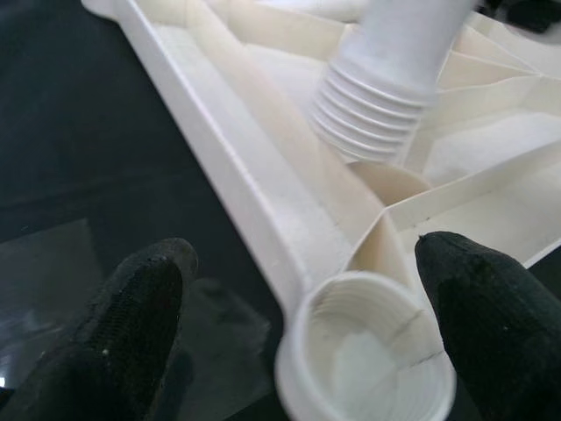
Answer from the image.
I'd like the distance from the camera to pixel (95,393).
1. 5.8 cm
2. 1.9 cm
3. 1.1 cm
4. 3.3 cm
1.
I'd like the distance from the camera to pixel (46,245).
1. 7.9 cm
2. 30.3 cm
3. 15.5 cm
3.
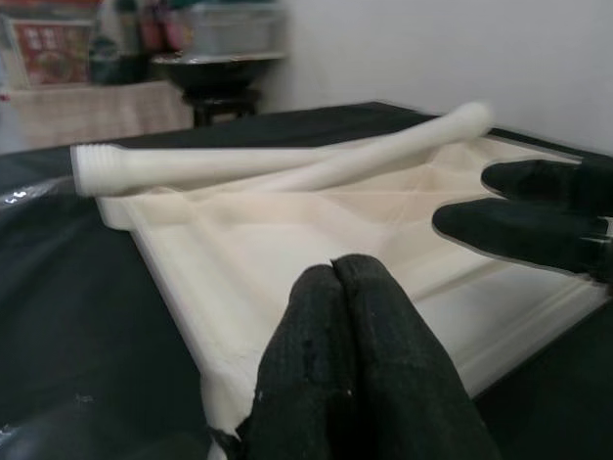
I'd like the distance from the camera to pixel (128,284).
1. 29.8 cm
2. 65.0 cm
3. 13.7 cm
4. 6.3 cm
1.
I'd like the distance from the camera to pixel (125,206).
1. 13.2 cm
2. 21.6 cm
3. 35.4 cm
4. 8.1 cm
3.
